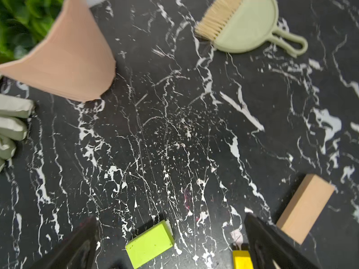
The brush at <216, 20> has a depth from the camera of 24 centimetres.
Aligning the TCP with the brush at <216, 20> requires a shift to the right.
Expressed in the hand's own frame, the displacement to the dustpan at <244, 28> is 11 centimetres to the right, 12 centimetres up and 22 centimetres forward.
